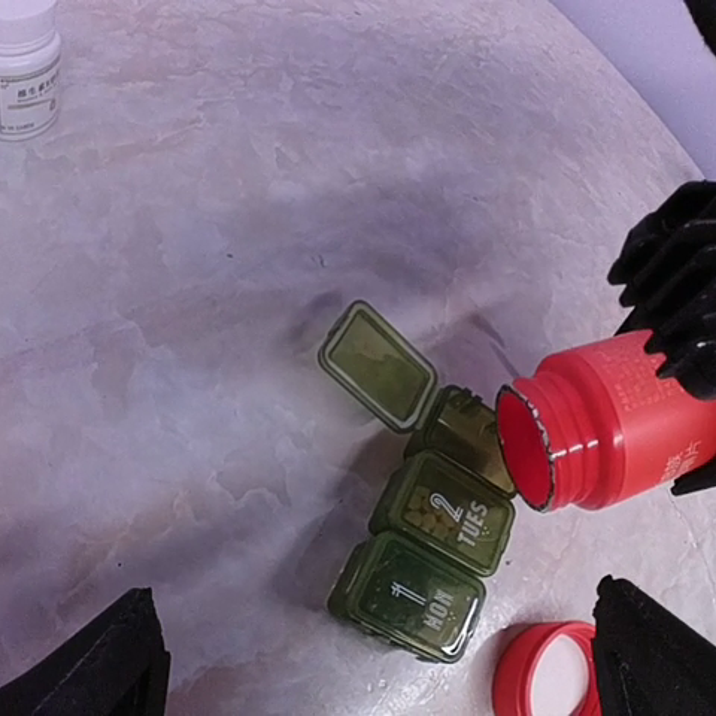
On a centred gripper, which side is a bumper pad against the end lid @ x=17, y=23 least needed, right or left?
Right
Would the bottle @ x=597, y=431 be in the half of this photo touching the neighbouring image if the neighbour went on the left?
No
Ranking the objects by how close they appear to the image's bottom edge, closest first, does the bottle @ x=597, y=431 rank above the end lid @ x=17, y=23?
Yes
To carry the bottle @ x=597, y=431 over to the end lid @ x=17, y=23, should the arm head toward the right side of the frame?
No
